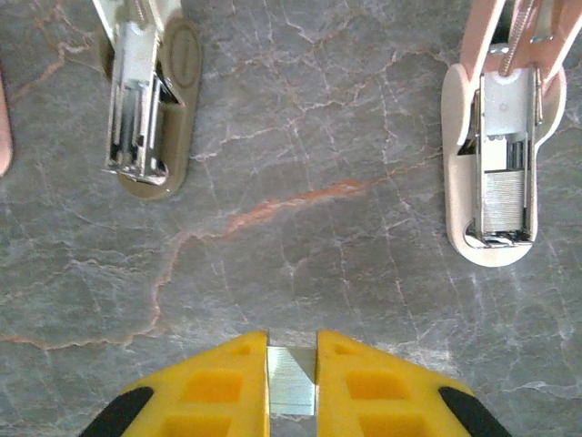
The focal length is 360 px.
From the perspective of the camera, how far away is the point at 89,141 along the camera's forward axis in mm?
150

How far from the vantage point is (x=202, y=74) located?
139 mm

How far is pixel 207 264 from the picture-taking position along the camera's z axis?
14.6 centimetres

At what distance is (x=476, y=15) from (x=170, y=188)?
4.56 inches

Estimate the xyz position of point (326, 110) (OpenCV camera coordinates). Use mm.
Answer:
(12, -39, 133)

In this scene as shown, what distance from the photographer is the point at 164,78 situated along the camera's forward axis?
12.0 cm

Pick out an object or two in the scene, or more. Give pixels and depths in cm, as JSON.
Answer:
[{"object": "short staple strip", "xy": [291, 390], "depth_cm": 9.3}, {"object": "grey stone table", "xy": [300, 182], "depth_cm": 13.6}]

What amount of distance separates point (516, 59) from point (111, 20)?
126mm

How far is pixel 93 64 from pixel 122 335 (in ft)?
0.381

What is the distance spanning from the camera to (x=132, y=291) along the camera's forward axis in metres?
0.152

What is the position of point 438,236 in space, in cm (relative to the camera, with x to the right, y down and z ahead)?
(5.3, 0.8, 13.0)

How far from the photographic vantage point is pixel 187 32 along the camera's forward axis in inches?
4.91

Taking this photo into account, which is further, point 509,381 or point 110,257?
point 110,257

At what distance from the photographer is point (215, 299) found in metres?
0.146

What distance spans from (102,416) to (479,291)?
12.2 centimetres

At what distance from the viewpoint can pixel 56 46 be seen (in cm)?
14.8

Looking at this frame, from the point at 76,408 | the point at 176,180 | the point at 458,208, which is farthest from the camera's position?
the point at 76,408

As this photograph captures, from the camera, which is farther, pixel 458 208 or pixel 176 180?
pixel 176 180
